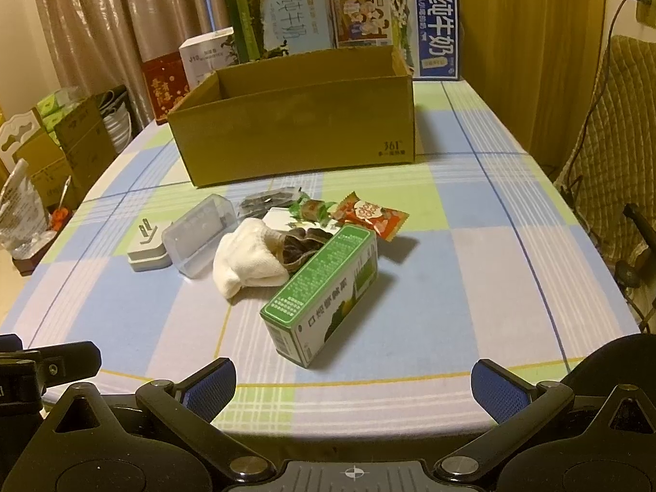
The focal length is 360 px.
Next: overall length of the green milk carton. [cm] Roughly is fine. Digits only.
12
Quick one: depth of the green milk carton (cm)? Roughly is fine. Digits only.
26
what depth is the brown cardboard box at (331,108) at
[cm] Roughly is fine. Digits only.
42
